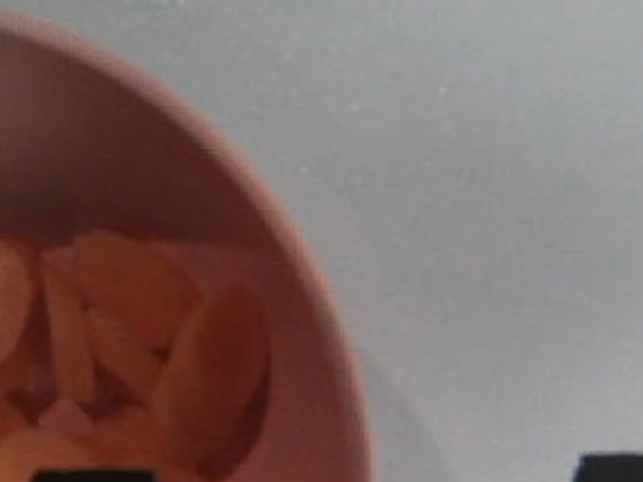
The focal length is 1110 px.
How far from the camera would you say pixel [476, 422] is? Answer in a sentence. Answer: The z-distance from the camera to pixel [476, 422] is 0.209 m.
How far back from the lens is pixel [616, 132]? Answer in a sentence. Answer: Looking through the camera, pixel [616, 132] is about 0.207 m away.
Range to pixel [546, 28]? Answer in a sentence. Answer: Seen from the camera, pixel [546, 28] lies at a depth of 0.209 m.
What is the depth value of pixel [458, 3]? Answer in a sentence. Answer: The estimated depth of pixel [458, 3] from the camera is 0.210 m.
What's the range from the camera to pixel [571, 408]? Answer in a sentence. Answer: Pixel [571, 408] has a depth from the camera of 0.207 m.
Where along the depth axis is pixel [220, 467], counting from the camera? Answer in a sentence. Answer: In camera coordinates, pixel [220, 467] has a depth of 0.200 m.
